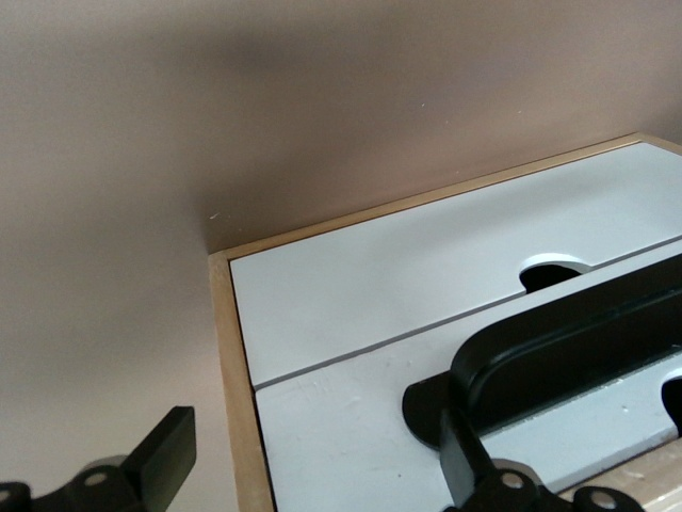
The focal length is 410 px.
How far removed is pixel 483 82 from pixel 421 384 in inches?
7.76

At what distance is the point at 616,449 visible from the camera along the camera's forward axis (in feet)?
0.50

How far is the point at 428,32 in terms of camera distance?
0.23m

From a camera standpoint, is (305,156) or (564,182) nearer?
(305,156)

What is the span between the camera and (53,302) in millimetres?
249

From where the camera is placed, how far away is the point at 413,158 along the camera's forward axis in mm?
278

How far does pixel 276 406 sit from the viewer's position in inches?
6.98

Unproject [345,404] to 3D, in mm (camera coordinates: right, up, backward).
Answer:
(1, -61, -174)

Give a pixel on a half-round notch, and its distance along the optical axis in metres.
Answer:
(549,277), 0.220 metres

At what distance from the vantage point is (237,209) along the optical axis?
25.6cm

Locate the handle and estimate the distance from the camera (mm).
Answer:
(575,341), 154 mm

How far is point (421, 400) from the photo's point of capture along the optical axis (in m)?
0.17

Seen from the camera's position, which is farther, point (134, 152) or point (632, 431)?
point (134, 152)

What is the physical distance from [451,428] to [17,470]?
0.35 metres

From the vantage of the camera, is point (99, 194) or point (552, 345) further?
point (99, 194)

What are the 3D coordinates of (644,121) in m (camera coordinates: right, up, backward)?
(0.242, 0.113, -0.330)

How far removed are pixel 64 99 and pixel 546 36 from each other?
277mm

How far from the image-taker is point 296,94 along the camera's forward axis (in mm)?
229

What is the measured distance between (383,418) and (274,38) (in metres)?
0.19
